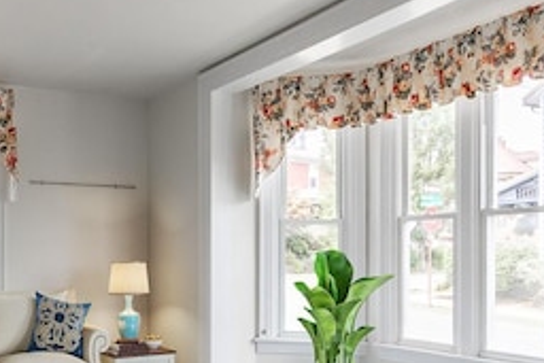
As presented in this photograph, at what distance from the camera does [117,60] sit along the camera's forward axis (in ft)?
15.1

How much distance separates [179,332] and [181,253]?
0.63 metres

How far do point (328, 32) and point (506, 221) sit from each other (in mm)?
1544

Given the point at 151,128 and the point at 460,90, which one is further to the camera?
the point at 151,128

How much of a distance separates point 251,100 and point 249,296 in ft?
4.79

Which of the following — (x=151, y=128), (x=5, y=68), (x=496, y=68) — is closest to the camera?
(x=496, y=68)

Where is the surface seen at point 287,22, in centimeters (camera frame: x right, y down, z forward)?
(7, -91, 407)

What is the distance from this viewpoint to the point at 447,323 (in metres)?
4.30

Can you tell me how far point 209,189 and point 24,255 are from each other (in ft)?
5.23

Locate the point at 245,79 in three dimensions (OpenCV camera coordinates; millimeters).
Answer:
(-204, -663, 4568)

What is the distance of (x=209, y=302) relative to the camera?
15.3ft

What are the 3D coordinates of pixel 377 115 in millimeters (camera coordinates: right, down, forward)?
(673, -407, 4568)

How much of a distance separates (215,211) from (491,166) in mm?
1849

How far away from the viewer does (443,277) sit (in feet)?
14.3

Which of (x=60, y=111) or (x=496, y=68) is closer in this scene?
(x=496, y=68)

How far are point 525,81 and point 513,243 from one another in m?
0.92

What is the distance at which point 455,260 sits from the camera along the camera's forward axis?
429cm

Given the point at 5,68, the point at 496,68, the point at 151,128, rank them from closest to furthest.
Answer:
1. the point at 496,68
2. the point at 5,68
3. the point at 151,128

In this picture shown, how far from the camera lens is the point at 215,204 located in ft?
15.6

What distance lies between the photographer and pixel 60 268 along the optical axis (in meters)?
5.09

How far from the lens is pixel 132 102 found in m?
5.66

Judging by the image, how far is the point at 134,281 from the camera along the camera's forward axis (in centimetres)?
488

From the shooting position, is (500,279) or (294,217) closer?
(500,279)
